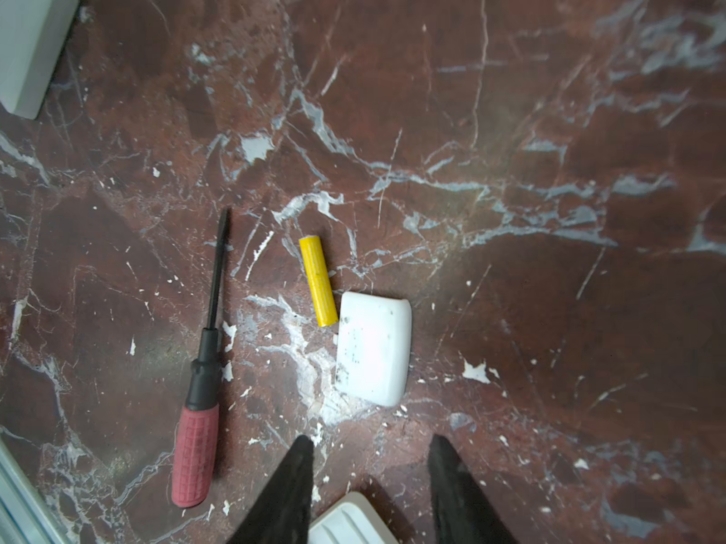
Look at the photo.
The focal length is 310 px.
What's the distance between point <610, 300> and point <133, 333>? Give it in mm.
The distance is about 275mm.
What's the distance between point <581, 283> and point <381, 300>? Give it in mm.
The distance is about 83mm.
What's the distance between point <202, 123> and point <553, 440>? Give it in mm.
The distance is about 238mm.
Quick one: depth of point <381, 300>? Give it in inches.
Its depth is about 6in.
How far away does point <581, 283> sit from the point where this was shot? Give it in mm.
It's roughly 122mm from the lens.
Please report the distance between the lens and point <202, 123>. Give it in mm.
Somewhere near 185mm.
